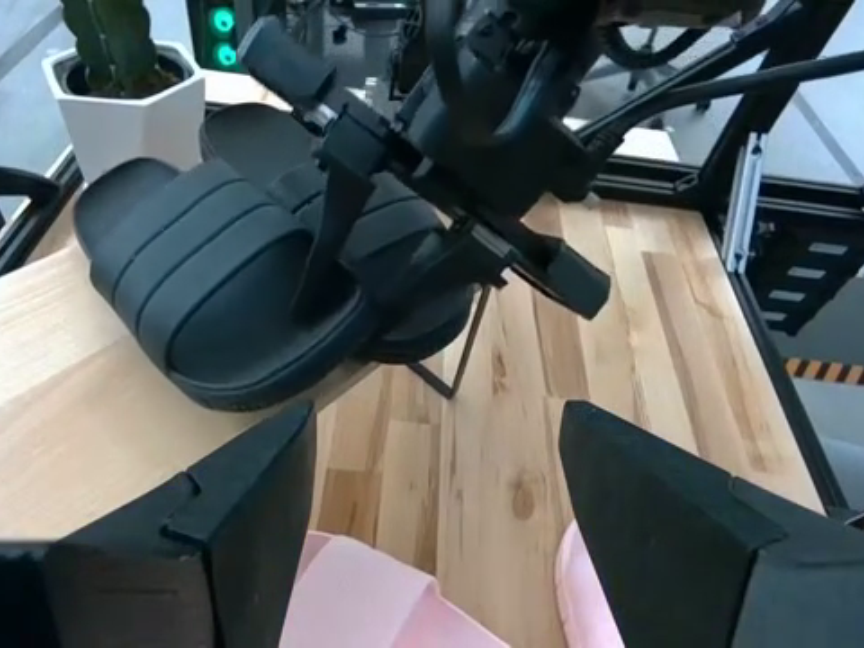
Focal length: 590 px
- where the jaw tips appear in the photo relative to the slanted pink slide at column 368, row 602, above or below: above
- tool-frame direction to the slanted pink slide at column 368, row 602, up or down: down
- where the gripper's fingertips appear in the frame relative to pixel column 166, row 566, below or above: above
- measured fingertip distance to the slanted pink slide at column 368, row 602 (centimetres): 28.3
